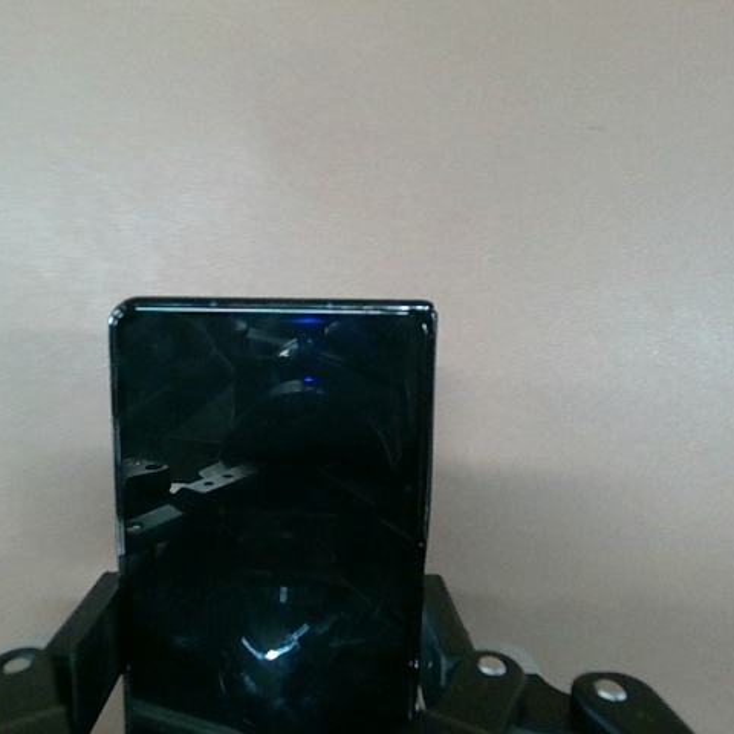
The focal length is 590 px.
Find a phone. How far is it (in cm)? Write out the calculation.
Position in the image: (276, 419)
Edges: (118, 514), (426, 517)
Apparent size = √((426 − 118)² + (517 − 514)²) = 308 px
Actual size ≈ 7.0 cm
Distance from the camera = focal length × actual size ÷ apparent size = 590 × 7.0 ÷ 308 = 13.4 cm
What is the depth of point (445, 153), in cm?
19.9
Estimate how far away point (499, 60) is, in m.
0.20
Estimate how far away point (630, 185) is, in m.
0.21
